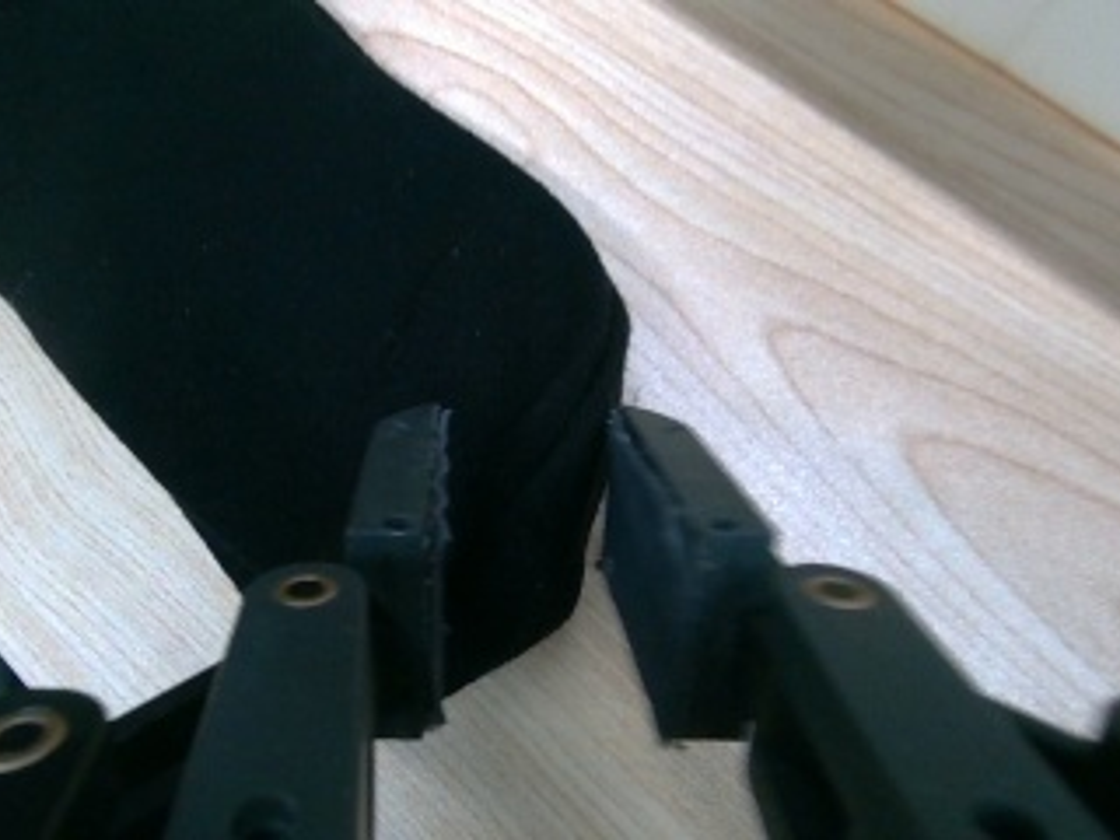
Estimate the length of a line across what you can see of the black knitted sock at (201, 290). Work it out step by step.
Actual span ≈ 7.9 cm
Endpoints: (86, 398), (411, 95)
Span in the image = sqrt((411 - 86)^2 + (398 - 95)^2) = 444 px
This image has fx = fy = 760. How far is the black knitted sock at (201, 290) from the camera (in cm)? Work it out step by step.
Distance from the camera = focal length * actual span / span in the image = 760 * 7.9 / 444 = 13.5 cm
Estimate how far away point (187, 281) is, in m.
0.131
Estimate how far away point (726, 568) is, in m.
0.067
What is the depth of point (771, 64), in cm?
14.1
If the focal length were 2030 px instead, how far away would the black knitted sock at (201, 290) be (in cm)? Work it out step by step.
Distance from the camera = focal length * actual span / span in the image = 2030 * 7.9 / 444 = 36.1 cm
